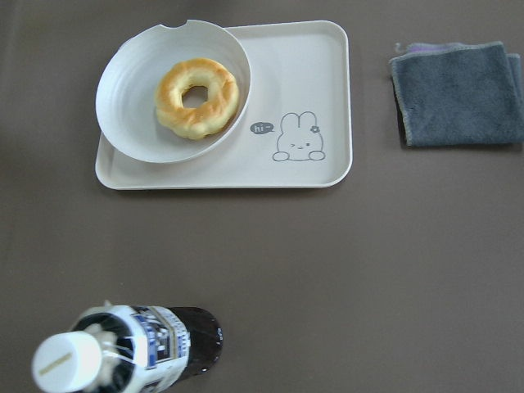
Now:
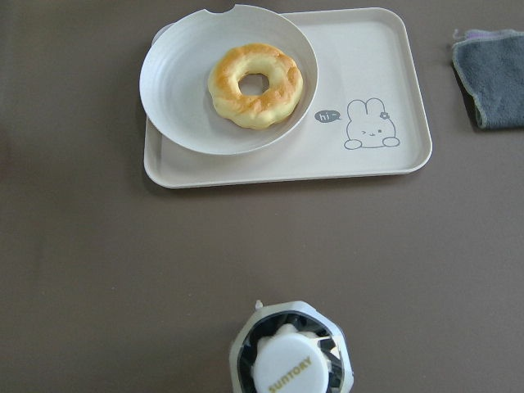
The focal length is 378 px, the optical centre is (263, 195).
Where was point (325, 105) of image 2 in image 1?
[261, 117]
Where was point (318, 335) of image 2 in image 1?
[118, 336]
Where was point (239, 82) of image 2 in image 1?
[183, 94]
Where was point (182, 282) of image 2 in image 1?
[116, 272]
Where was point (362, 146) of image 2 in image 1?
[289, 158]
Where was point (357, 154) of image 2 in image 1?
[283, 166]
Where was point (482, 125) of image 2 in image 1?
[408, 143]
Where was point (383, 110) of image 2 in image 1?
[315, 123]
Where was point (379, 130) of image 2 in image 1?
[307, 144]
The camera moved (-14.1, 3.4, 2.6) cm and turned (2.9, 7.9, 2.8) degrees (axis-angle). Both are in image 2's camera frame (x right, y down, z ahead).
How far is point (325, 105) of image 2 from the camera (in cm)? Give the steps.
Match in image 1: (261, 117)
Lens distortion: small
Corrected for the turn = (261, 117) rotated by (-2.9, -7.9, -2.8) degrees = (205, 138)
Disparity in x = 205 - 325 = -120 px
Pixels from centre = 205 - 263 = -58 px
Depth = (focal length * move right - pixels from centre * move ahead) / disparity = (378 * (-14.1) - (-58) * 2.6) / (-120) = (-5329.8 - (-150.8)) / (-120) = -5179 / (-120) = 43.2 cm
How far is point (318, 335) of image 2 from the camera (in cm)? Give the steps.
Match in image 1: (118, 336)
Lens distortion: small
Corrected for the turn = (118, 336) rotated by (-2.9, -7.9, -2.8) degrees = (59, 377)
Disparity in x = 59 - 318 = -259 px
Pixels from centre = 59 - 263 = -204 px
Depth = (focal length * move right - pixels from centre * move ahead) / disparity = (378 * (-14.1) - (-204) * 2.6) / (-259) = (-5329.8 - (-530.4)) / (-259) = -4799.4 / (-259) = 18.5 cm
